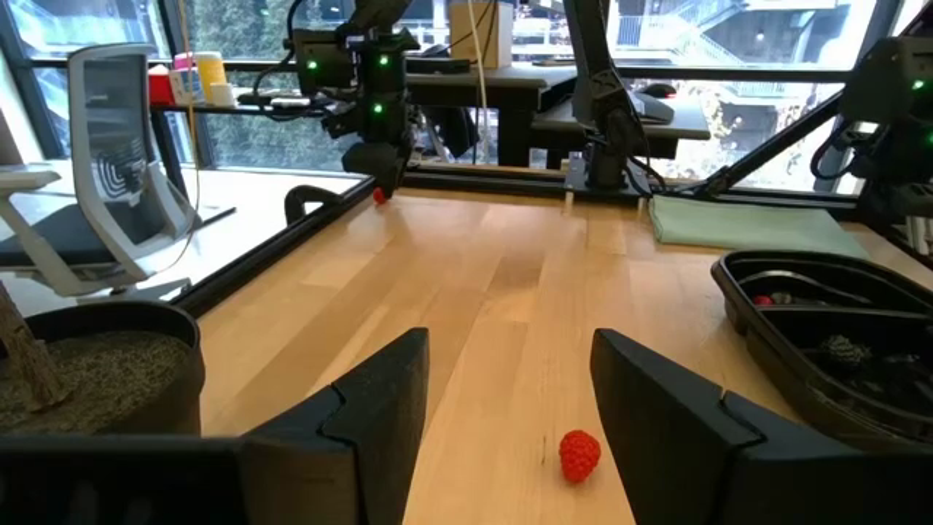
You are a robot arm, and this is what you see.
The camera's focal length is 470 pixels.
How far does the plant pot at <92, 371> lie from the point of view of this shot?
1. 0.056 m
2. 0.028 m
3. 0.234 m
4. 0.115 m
3.
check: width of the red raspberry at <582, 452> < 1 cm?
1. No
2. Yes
1.
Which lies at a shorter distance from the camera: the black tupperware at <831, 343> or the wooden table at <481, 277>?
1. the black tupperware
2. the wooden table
1.
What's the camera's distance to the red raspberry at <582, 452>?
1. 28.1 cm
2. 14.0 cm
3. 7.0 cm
1.
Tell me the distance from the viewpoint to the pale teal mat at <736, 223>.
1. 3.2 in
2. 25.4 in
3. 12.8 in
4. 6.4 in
2.
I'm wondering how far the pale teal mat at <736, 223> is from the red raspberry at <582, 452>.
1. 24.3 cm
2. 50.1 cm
2.
